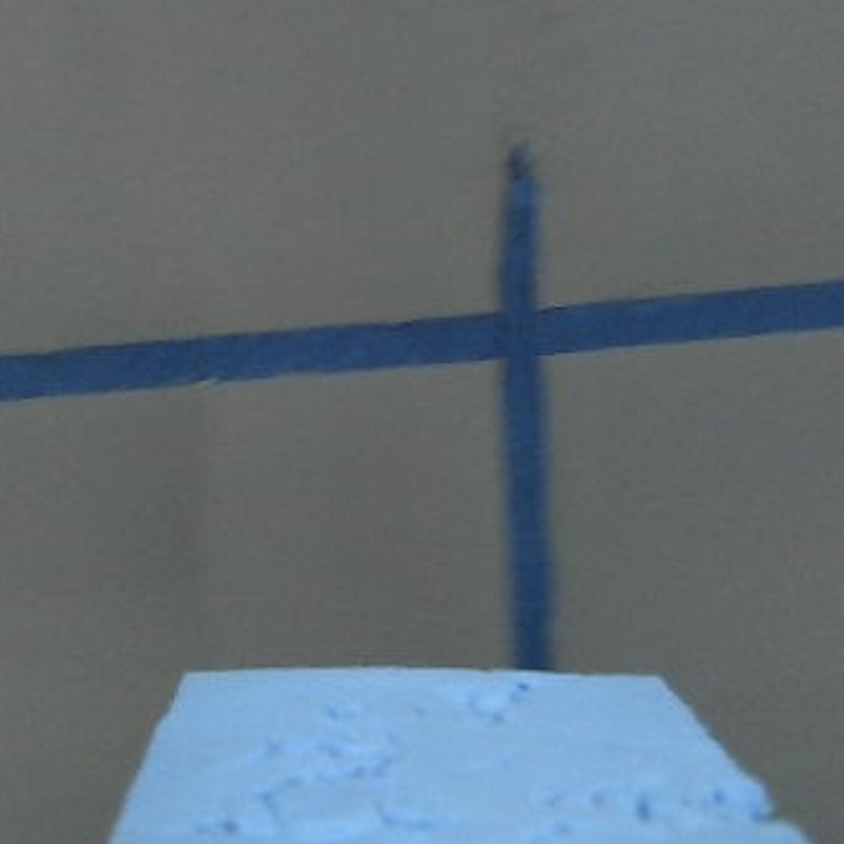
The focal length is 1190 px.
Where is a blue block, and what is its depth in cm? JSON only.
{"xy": [305, 799], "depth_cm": 11.9}
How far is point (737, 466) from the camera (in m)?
0.249
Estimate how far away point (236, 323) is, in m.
0.249
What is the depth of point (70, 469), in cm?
24.9
